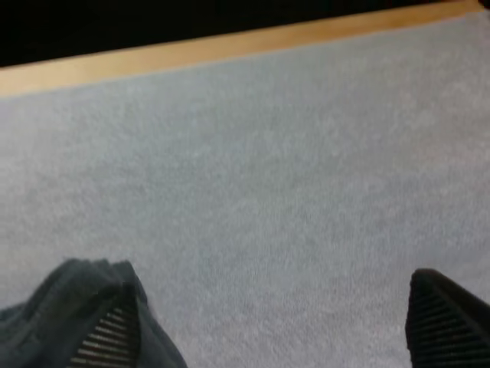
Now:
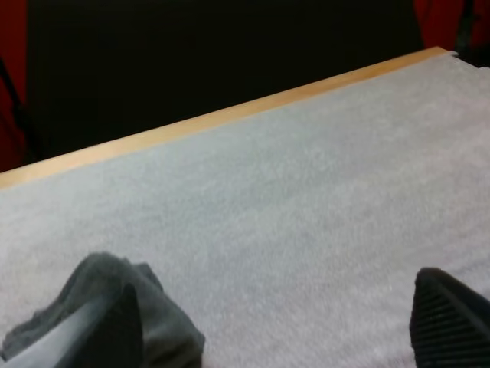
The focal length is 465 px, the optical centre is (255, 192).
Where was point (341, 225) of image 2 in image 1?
[351, 237]
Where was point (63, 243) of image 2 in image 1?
[22, 205]
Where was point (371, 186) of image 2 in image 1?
[387, 188]
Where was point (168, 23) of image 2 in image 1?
out of view
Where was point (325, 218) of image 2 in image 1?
[334, 224]
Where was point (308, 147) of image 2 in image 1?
[320, 117]
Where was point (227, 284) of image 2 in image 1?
[219, 296]
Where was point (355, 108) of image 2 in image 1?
[377, 70]
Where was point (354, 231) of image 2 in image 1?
[365, 247]
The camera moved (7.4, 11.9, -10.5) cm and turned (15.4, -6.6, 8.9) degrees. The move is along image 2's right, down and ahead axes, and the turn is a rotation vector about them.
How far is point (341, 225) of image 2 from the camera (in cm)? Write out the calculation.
Match in image 1: (351, 237)
Lens distortion: small
With the camera's turn undone = (351, 237) rotated by (-15.4, 6.6, -8.9) degrees = (433, 351)
Disparity in y = 351 - 225 = 126 px
Pixels from centre = 351 - 192 = 159 px
Depth = (focal length × move down - pixels from centre × move ahead) / disparity = (465 × 11.9 - 159 × (-10.5)) / 126 = (5533.5 - (-1669.5)) / 126 = 7203 / 126 = 57.2 cm
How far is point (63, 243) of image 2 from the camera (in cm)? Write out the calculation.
Match in image 1: (22, 205)
Lens distortion: small
With the camera's turn undone = (22, 205) rotated by (-15.4, 6.6, -8.9) degrees = (90, 363)
Disparity in y = 363 - 243 = 120 px
Pixels from centre = 363 - 192 = 171 px
Depth = (focal length × move down - pixels from centre × move ahead) / disparity = (465 × 11.9 - 171 × (-10.5)) / 120 = (5533.5 - (-1795.5)) / 120 = 7329 / 120 = 61.1 cm
